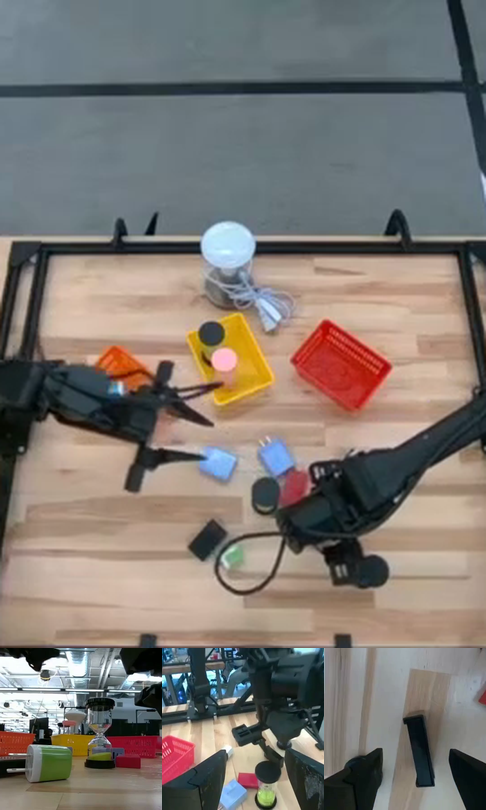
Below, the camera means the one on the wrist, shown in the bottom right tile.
Operator: Determine the axial distance between the fingertips and the black bar at (419, 751). (Unit: mm)
Robot: The approach-axis offset between the TCP and the black bar at (419, 751) is 6 millimetres.
